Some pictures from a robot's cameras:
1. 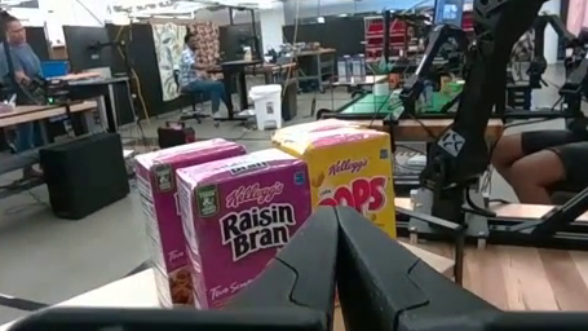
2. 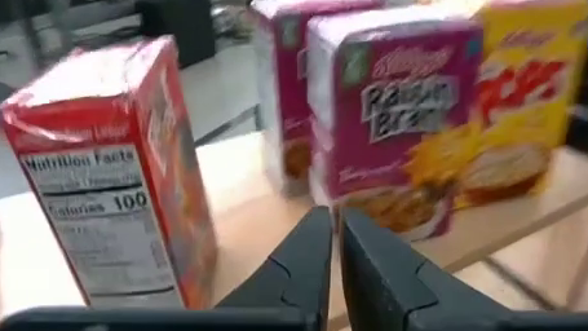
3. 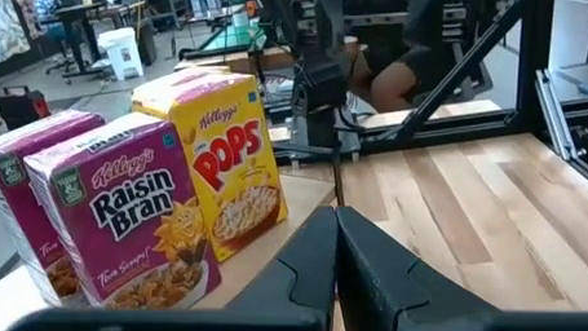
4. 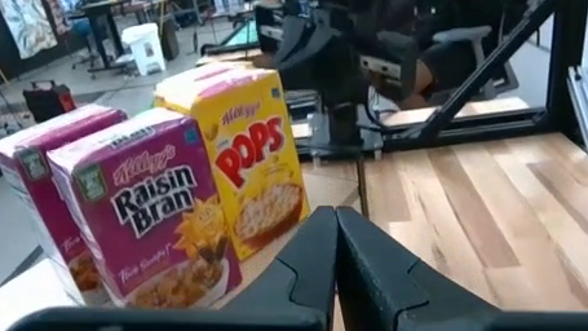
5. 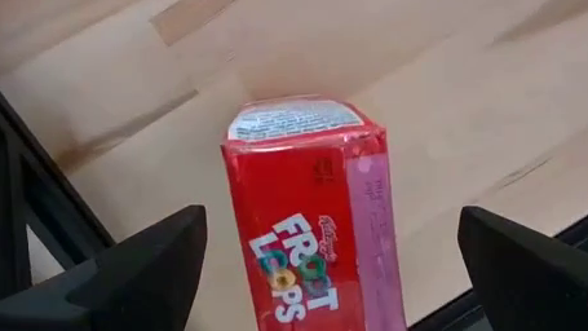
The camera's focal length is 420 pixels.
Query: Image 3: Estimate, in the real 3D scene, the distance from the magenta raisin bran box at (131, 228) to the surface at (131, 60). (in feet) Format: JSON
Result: {"result_ft": 16.7}
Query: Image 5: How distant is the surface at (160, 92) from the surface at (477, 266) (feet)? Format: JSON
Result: {"result_ft": 0.6}
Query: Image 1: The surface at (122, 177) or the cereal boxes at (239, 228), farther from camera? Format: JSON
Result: {"result": "surface at (122, 177)"}
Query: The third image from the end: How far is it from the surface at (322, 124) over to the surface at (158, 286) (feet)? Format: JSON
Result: {"result_ft": 1.7}
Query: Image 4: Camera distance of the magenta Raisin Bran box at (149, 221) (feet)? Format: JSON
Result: {"result_ft": 0.8}
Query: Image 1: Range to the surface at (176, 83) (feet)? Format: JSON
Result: {"result_ft": 16.3}
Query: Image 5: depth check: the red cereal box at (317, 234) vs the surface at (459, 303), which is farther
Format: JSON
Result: {"result": "surface at (459, 303)"}
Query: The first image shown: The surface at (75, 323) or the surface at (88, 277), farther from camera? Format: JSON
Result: {"result": "surface at (88, 277)"}
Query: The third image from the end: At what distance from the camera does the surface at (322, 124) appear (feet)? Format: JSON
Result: {"result_ft": 2.4}
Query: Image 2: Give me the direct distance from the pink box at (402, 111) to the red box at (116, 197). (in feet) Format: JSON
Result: {"result_ft": 0.4}
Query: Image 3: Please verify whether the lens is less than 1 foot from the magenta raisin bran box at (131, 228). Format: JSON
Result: {"result": true}
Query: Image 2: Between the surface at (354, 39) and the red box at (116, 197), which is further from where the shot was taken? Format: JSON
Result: {"result": "surface at (354, 39)"}
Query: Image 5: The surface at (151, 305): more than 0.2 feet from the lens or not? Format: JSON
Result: {"result": true}
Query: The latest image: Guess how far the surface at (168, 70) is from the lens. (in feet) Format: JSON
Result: {"result_ft": 0.7}
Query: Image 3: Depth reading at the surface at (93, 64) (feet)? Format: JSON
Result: {"result_ft": 16.5}
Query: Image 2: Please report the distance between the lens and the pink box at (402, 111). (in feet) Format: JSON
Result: {"result_ft": 0.6}
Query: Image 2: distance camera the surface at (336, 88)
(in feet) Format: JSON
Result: {"result_ft": 0.6}
